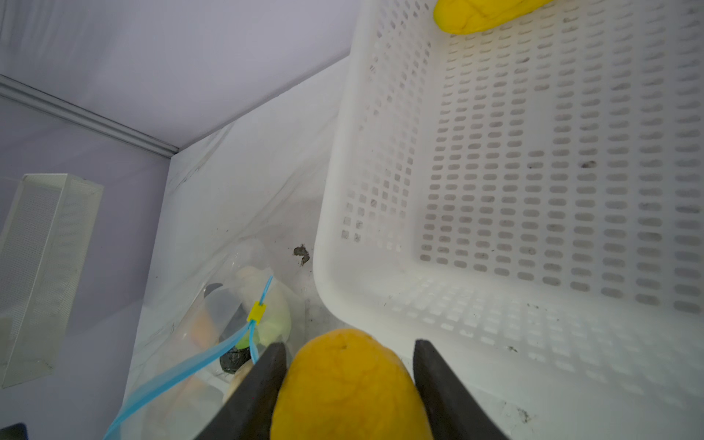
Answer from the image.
Query: In three-dimensional space, how far apart are the surface at (563, 132) and the surface at (110, 23)?
Result: 59.4 cm
Query: In three-dimensional space, how far apart are the surface at (83, 143) and the surface at (216, 204)?
Result: 39.4 cm
Query: In three-dimensional space, how far apart are the surface at (295, 370) and the surface at (87, 415)?
Result: 81.2 cm
Query: Tell me the distance from the viewpoint to the surface at (216, 204).
Result: 49.4 cm
Query: What's the depth to the surface at (563, 132)?
Result: 19.8 cm
